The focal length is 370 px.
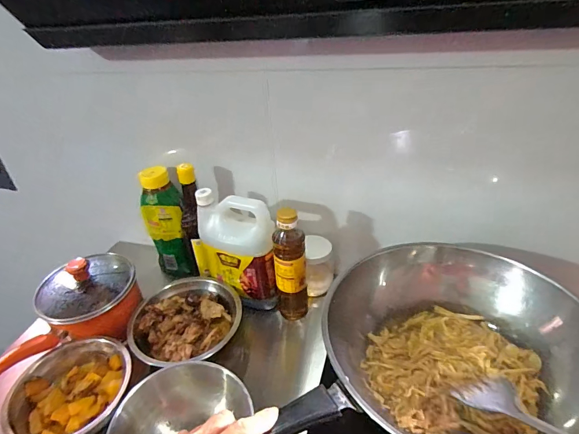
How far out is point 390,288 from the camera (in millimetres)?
557

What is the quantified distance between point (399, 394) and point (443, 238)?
358mm

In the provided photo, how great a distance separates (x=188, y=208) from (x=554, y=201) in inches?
24.19

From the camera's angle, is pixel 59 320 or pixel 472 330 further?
pixel 59 320

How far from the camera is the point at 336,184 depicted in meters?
0.753

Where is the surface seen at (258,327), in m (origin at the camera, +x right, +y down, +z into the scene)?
(-0.062, 0.214, 0.714)

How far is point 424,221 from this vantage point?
2.455ft

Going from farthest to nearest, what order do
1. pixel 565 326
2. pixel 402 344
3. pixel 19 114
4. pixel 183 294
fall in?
pixel 19 114 → pixel 183 294 → pixel 402 344 → pixel 565 326

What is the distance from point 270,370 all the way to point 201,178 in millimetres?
406

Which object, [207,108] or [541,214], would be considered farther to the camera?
[207,108]

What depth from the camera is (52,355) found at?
1.907ft

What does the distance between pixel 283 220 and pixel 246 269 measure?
137 millimetres

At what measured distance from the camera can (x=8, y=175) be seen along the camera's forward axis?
93.4 cm

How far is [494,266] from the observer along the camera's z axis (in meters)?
0.496

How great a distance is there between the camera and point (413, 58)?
67.6cm

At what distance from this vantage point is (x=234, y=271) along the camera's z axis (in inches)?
26.43

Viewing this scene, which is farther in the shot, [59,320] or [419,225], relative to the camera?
[419,225]

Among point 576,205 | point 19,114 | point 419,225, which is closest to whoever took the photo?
point 576,205

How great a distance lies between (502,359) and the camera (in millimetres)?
503

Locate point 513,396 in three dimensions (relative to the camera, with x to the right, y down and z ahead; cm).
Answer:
(22.4, 18.0, 38.8)

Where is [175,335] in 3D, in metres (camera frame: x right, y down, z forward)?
(-0.201, 0.208, 0.636)

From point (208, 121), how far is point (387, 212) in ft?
1.318

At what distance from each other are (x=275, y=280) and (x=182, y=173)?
25.7 cm
